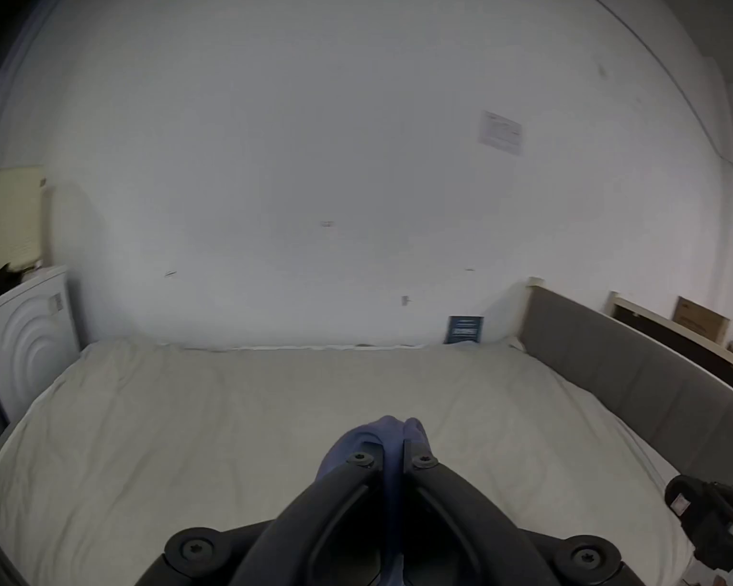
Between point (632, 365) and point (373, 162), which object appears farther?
point (373, 162)

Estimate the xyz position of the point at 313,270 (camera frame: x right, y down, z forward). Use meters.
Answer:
(-0.203, -0.085, 1.032)

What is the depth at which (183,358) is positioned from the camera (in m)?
0.822

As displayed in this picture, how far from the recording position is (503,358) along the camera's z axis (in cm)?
99.6

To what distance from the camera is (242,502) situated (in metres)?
0.370

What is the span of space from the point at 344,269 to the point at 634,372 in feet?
3.530

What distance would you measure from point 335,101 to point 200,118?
1.724 ft

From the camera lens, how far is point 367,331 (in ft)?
3.708

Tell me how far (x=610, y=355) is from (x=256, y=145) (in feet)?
4.678

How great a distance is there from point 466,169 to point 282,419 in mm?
1101

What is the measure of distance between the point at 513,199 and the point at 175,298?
150.8 centimetres

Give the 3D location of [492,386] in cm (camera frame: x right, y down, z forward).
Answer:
(41.5, 30.7, 79.6)

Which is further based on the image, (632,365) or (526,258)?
(526,258)

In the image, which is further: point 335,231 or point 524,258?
point 524,258

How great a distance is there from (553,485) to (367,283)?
35.96 inches

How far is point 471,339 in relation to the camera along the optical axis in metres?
1.218

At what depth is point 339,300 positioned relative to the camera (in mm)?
1079

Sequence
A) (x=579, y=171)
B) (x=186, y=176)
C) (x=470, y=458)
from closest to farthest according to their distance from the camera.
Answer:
(x=470, y=458), (x=186, y=176), (x=579, y=171)

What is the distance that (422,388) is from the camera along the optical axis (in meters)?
0.796

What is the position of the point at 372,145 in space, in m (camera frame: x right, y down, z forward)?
(0.009, -0.553, 0.934)

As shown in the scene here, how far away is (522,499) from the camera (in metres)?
0.384

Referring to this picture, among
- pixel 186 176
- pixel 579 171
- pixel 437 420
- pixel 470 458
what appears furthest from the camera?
pixel 579 171

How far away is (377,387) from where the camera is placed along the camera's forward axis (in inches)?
31.18
